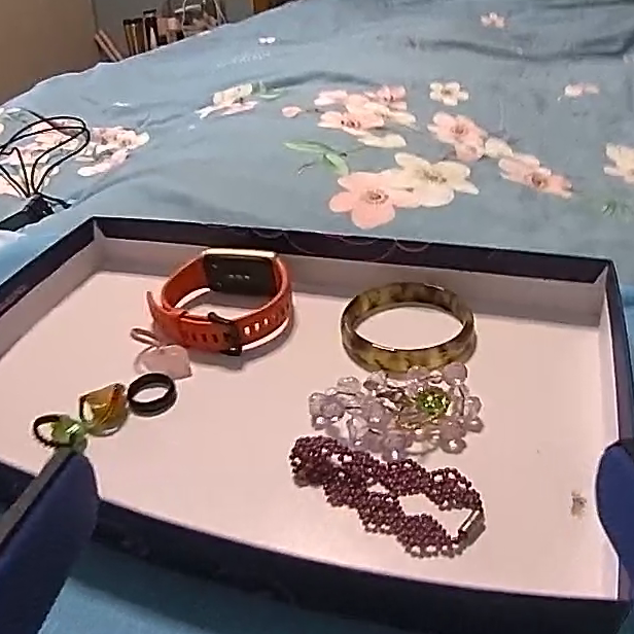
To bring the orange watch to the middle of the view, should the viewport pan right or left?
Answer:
Left
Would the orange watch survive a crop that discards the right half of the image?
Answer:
Yes
